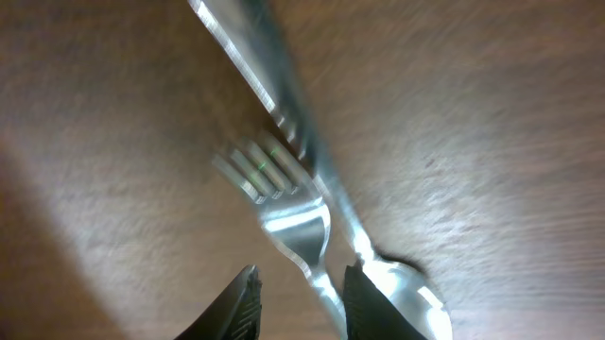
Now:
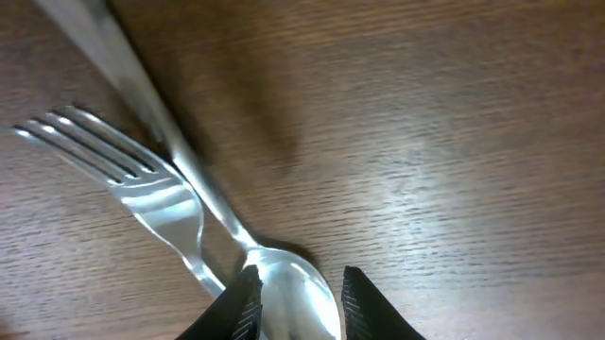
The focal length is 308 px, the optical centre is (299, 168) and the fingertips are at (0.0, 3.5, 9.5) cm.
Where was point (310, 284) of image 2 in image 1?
[423, 299]
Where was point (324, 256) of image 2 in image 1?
[436, 271]
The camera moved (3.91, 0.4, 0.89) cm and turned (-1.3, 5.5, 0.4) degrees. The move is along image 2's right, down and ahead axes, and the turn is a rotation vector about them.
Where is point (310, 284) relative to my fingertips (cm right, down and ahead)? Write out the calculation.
Same point in image 1: (423, 299)
Lens distortion: small
With the camera's turn undone = (423, 299) rotated by (1.3, -5.5, -0.4) degrees = (390, 286)
Disparity in x = 390 - 310 = 80 px
Pixels from centre = 390 - 299 = 91 px
Depth = (focal length · move right - pixels from centre · move ahead) / disparity = (308 · 3.91 - 91 · 0.89) / 80 = (1204.28 - 80.99) / 80 = 1123.29 / 80 = 14.0 cm
Right of the camera = (x - centre x) · depth / focal length = (310 - 299) · 14.0 / 308 = 0.5 cm
Down from the camera = (y - centre y) · depth / focal length = (284 - 168) · 14.0 / 308 = 5.3 cm
Offset = (right, down, depth) - fingertips = (0.5, 5.3, 14.0) - (0.0, 3.5, 9.5) = (0.5, 1.8, 4.5) cm
If I closed now, would that point be between the fingertips? no
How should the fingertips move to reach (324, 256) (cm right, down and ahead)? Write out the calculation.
Same point in image 1: (436, 271)
Lens distortion: small
With the camera's turn undone = (436, 271) rotated by (1.3, -5.5, -0.4) degrees = (402, 259)
Disparity in x = 402 - 324 = 78 px
Pixels from centre = 402 - 299 = 103 px
Depth = (focal length · move right - pixels from centre · move ahead) / disparity = (308 · 3.91 - 103 · 0.89) / 78 = (1204.28 - 91.67) / 78 = 1112.61 / 78 = 14.3 cm
Right of the camera = (x - centre x) · depth / focal length = (324 - 299) · 14.3 / 308 = 1.2 cm
Down from the camera = (y - centre y) · depth / focal length = (256 - 168) · 14.3 / 308 = 4.1 cm
Offset = (right, down, depth) - fingertips = (1.2, 4.1, 14.3) - (0.0, 3.5, 9.5) = (1.2, 0.6, 4.8) cm
If I closed now, would that point be between the fingertips? no
